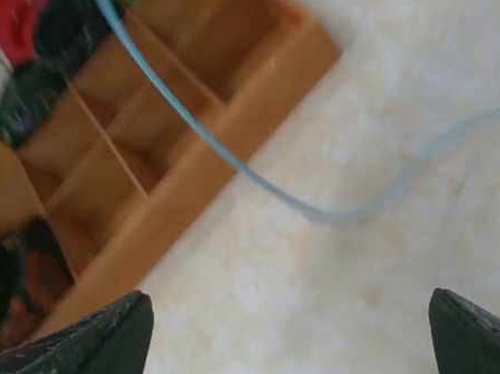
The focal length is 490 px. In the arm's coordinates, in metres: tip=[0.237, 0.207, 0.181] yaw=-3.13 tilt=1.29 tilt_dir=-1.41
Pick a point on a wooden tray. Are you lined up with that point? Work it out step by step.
Wooden tray: pixel (221, 24)
Spot straight below the gripper: (416, 361)
Gap right in the image ~ -0.121 m
Gap up in the image ~ 0.262 m
Image right, in the arm's axes = (cos(yaw), sin(yaw)) = (cos(-3.13), sin(-3.13)) = (-1.000, -0.012)
Image up, in the arm's axes = (-sin(yaw), cos(yaw)) = (0.012, -1.000)
Move = gap right * image right + gap up * image up = -0.121 * (-1.000, -0.012) + 0.262 * (0.012, -1.000) = (0.124, -0.261) m
Target = tip + move = (0.237, 0.207) + (0.124, -0.261) = (0.361, -0.054) m
Distance to move = sqrt(0.124**2 + (-0.261)**2) = 0.289 m
Lined up (within 0.02 m)? 0.289 >= 0.02, so no
